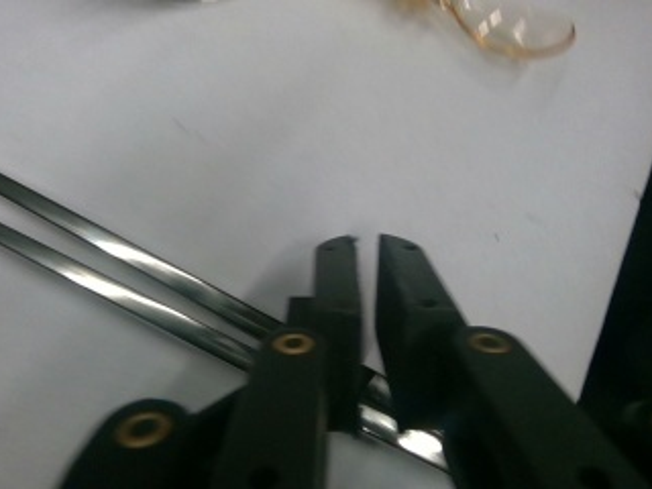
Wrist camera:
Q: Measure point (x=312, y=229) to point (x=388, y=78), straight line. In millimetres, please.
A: roughly 62 millimetres
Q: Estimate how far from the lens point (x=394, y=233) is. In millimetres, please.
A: roughly 127 millimetres
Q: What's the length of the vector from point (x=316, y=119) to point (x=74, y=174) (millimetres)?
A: roughly 70 millimetres
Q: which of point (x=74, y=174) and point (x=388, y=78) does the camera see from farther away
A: point (x=388, y=78)
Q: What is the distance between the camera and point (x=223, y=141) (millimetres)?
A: roughly 127 millimetres
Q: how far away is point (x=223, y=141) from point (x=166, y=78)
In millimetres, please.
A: roughly 27 millimetres
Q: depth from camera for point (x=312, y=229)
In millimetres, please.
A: roughly 122 millimetres
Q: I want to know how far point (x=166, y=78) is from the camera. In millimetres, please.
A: roughly 131 millimetres
